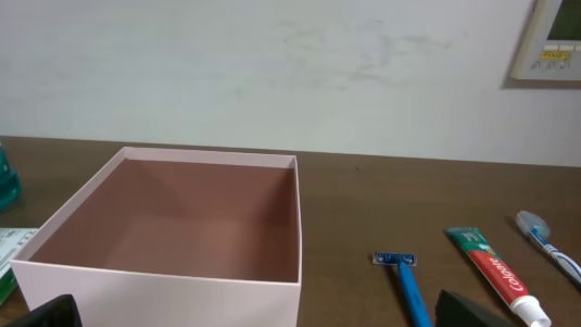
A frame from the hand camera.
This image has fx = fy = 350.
**If the image were rotated a full 360 degrees, which side would the toothpaste tube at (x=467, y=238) be on, right or left?**
Right

**Pushing the toothpaste tube rightward: does that bring it nearer the image centre?**
No

